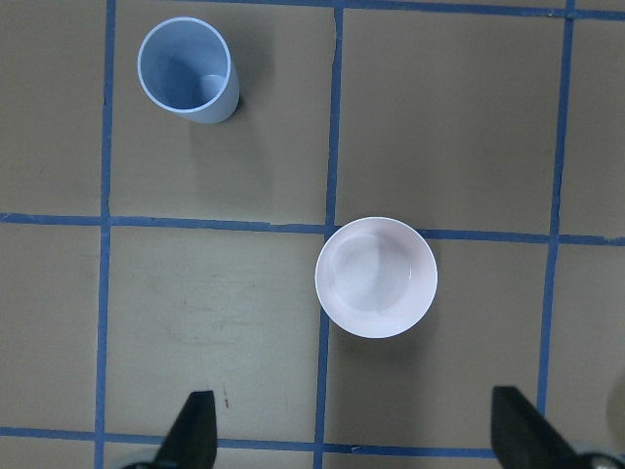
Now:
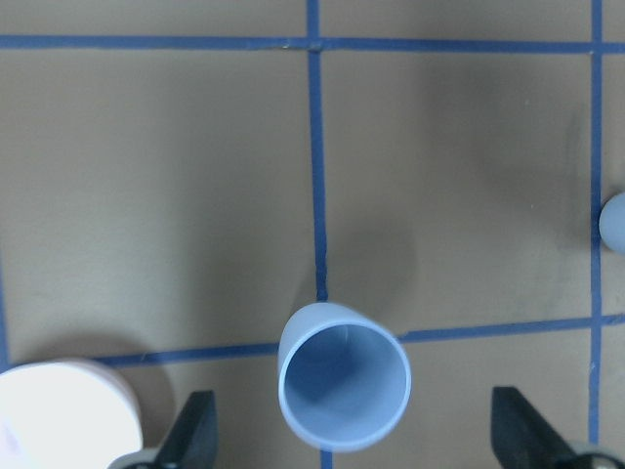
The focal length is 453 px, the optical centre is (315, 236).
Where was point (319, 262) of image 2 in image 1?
[558, 174]
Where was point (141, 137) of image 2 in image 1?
[442, 74]
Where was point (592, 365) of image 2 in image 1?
out of view
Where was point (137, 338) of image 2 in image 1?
[423, 216]
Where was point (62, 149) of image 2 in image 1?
[389, 79]
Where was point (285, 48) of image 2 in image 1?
[550, 16]
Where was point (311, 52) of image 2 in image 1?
[567, 19]
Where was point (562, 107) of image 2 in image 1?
out of view
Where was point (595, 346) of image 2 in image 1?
out of view
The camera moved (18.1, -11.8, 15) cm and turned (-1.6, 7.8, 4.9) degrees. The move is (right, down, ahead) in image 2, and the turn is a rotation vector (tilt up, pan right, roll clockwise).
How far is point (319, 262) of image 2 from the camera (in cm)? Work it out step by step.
Match in image 1: (558, 174)
Lens distortion: small
Without the rotation = (558, 174) rotated by (1.6, -7.8, -4.9) degrees = (478, 148)
Shift in x = 478 - 319 = 159 px
Pixels from centre = 478 - 315 = 163 px
Depth = (focal length * move right - pixels from centre * move ahead) / shift = (453 * 18.1 - 163 * 15) / 159 = (8199.3 - 2445) / 159 = 5754.3 / 159 = 36.2 cm
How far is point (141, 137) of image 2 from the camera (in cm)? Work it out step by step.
Match in image 1: (442, 74)
Lens distortion: small
Without the rotation = (442, 74) rotated by (1.6, -7.8, -4.9) degrees = (364, 57)
Shift in x = 364 - 141 = 223 px
Pixels from centre = 364 - 315 = 49 px
Depth = (focal length * move right - pixels from centre * move ahead) / shift = (453 * 18.1 - 49 * 15) / 223 = (8199.3 - 735) / 223 = 7464.3 / 223 = 33.5 cm
